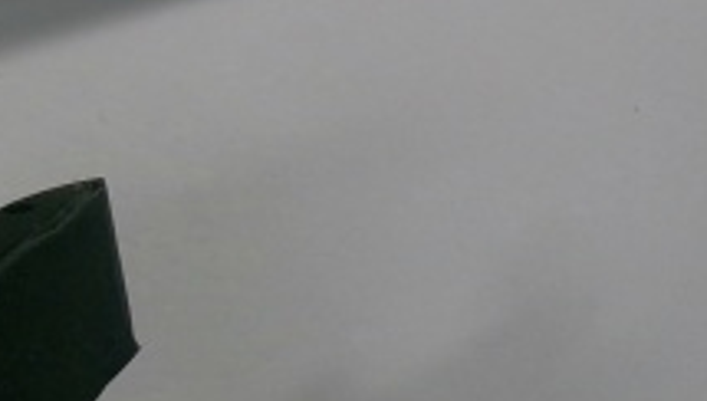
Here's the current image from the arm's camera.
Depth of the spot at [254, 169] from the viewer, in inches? 6.9 inches
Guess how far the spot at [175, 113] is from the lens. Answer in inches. 7.2 inches
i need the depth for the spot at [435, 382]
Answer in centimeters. 14.5 centimeters
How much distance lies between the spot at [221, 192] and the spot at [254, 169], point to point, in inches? 0.4 inches
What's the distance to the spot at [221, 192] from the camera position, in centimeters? 17.0 centimeters
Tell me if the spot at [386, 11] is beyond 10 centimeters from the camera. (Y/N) Y
